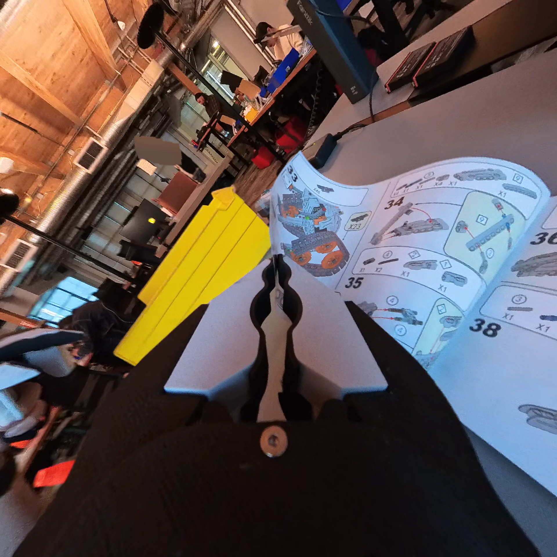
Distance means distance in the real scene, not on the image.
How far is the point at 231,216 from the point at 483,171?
0.880 ft

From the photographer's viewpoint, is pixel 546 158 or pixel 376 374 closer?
pixel 376 374

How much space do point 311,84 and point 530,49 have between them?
9.554 feet

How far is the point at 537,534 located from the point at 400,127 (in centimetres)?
33.3

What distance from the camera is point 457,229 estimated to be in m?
0.12

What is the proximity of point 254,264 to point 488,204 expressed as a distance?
289mm

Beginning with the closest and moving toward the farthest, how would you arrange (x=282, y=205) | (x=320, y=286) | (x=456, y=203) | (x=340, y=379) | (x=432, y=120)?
(x=340, y=379) < (x=320, y=286) < (x=456, y=203) < (x=282, y=205) < (x=432, y=120)

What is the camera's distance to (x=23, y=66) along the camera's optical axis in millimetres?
3279

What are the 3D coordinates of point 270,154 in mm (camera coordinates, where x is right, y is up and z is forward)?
(-138, 2220, 4193)

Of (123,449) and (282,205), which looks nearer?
(123,449)

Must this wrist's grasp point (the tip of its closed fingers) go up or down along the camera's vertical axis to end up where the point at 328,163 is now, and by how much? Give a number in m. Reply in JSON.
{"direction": "up", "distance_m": 0.174}

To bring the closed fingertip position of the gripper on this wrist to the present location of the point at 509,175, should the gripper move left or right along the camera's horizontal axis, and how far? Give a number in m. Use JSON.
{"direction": "right", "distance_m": 0.122}

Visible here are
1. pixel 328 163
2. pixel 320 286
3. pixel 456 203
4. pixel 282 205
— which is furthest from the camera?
pixel 328 163

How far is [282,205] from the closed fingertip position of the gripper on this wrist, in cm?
5.7

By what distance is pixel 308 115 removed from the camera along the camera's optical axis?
3.13m

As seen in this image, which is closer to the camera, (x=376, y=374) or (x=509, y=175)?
(x=376, y=374)

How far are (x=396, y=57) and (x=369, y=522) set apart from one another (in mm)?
582

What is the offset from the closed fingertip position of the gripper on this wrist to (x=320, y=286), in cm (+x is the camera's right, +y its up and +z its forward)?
(2.1, -1.7, -4.8)

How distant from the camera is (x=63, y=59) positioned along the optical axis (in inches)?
148.02

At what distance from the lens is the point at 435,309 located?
117mm

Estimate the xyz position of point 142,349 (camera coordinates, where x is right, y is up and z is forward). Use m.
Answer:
(-0.195, -0.101, 0.334)

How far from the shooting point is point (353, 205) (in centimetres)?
19.1

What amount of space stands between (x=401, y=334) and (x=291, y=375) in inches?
2.90

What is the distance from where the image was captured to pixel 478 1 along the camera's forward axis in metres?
0.29

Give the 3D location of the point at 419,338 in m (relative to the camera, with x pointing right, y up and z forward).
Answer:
(0.071, -0.030, 0.118)

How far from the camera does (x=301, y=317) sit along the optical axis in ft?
0.29

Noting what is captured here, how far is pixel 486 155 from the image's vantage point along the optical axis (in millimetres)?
168
